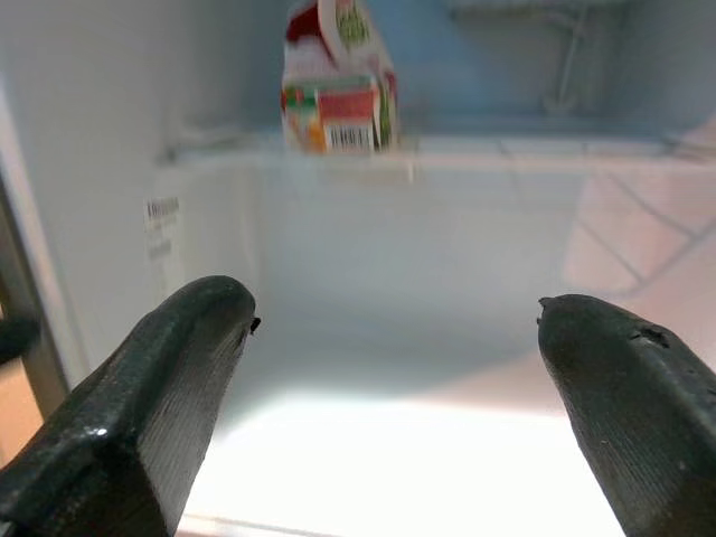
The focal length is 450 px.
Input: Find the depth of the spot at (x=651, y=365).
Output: 6.7 centimetres.
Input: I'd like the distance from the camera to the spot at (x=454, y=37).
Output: 40.7 centimetres.
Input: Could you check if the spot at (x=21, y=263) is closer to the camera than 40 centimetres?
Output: Yes.
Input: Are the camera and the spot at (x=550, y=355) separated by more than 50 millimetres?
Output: Yes.
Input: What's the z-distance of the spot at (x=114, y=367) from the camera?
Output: 6.4 centimetres.
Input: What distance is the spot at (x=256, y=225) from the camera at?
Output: 40.0 centimetres.
